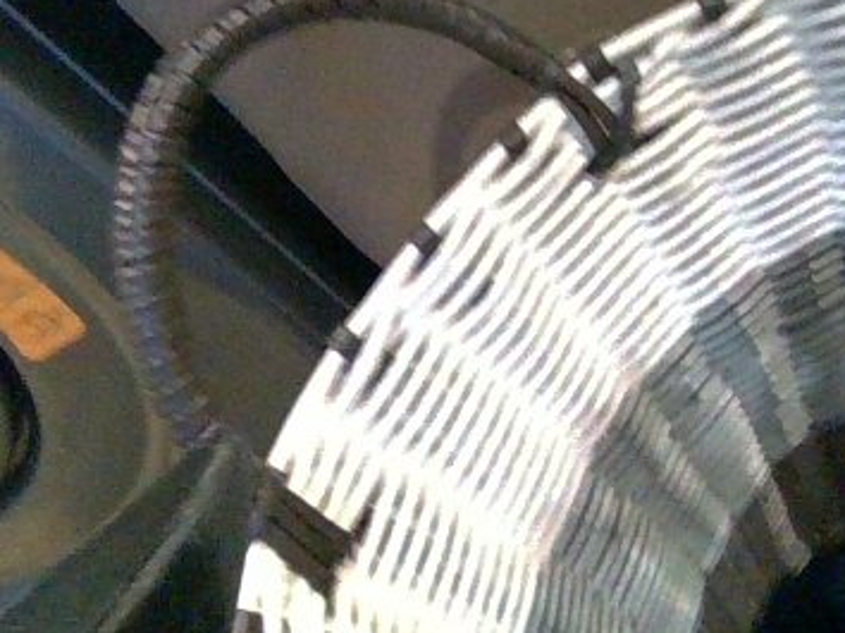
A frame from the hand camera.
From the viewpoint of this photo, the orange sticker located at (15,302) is 0.374 m away.
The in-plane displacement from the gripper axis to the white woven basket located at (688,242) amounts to 0.054 m right and 0.088 m down.
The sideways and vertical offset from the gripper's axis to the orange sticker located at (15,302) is 0.199 m left and 0.142 m down.
